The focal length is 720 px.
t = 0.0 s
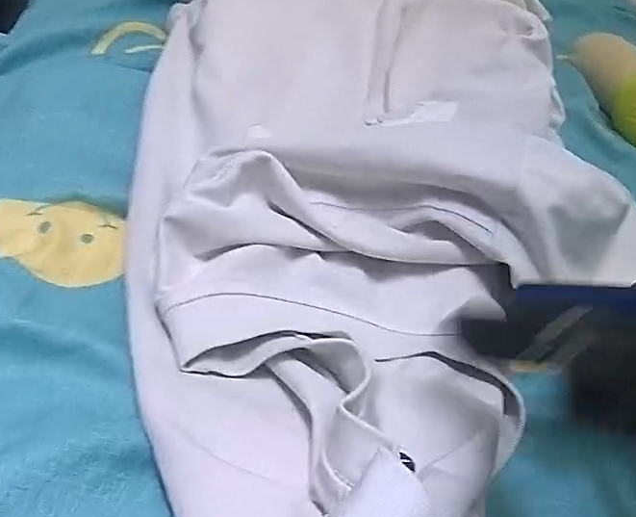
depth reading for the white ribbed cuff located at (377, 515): 131 mm.
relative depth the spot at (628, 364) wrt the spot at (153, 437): -77 mm.
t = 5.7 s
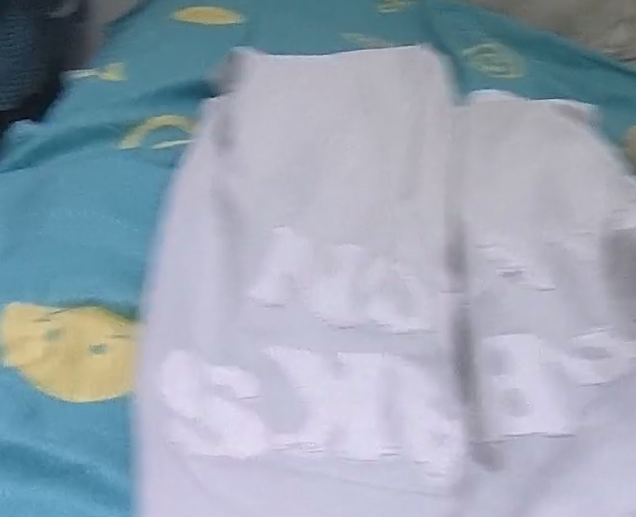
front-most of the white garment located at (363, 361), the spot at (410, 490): The spot at (410, 490).
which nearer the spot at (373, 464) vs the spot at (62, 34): The spot at (373, 464).
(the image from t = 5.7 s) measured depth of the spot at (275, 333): 295 mm.
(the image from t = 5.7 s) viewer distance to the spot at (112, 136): 454 mm.
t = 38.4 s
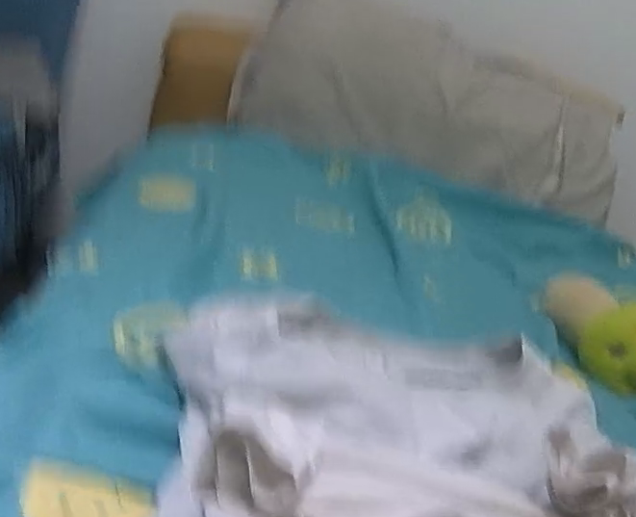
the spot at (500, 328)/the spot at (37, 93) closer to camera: The spot at (500, 328).
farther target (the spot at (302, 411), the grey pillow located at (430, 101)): The grey pillow located at (430, 101).
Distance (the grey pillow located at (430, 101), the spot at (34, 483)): 978 mm.
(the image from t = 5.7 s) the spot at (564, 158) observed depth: 408 mm.
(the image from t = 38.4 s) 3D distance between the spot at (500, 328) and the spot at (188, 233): 350 mm.
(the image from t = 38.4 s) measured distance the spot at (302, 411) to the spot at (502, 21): 1146 mm.
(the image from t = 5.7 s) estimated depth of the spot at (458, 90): 729 mm.
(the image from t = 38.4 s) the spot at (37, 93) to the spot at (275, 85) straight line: 404 mm.
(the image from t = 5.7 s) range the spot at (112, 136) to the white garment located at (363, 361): 256 mm.
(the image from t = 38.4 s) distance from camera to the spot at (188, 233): 772 mm.
